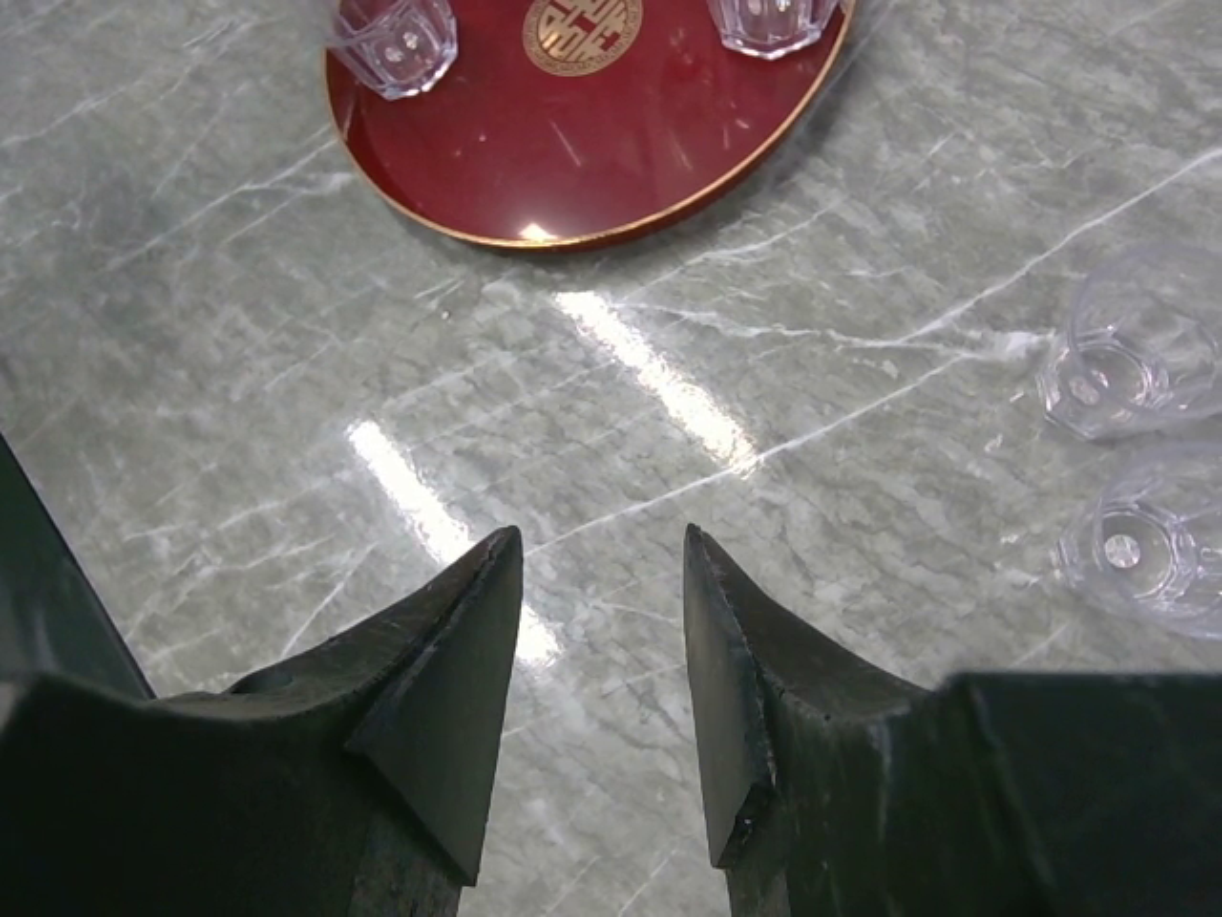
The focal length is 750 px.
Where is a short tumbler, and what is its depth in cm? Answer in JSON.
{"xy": [1138, 553], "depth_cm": 30.6}
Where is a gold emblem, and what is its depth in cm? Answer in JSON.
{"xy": [569, 37], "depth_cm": 42.3}
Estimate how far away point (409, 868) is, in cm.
7.9
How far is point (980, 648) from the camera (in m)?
0.312
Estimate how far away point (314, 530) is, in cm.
39.9
